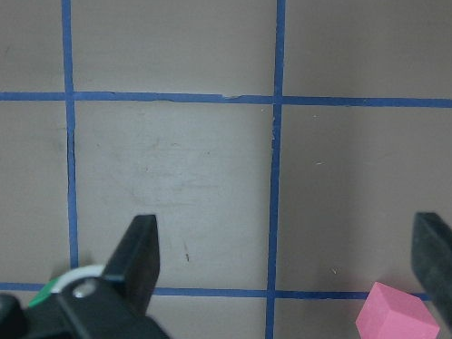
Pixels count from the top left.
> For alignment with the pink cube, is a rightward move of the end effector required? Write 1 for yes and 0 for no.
1
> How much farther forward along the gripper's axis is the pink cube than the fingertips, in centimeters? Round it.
25
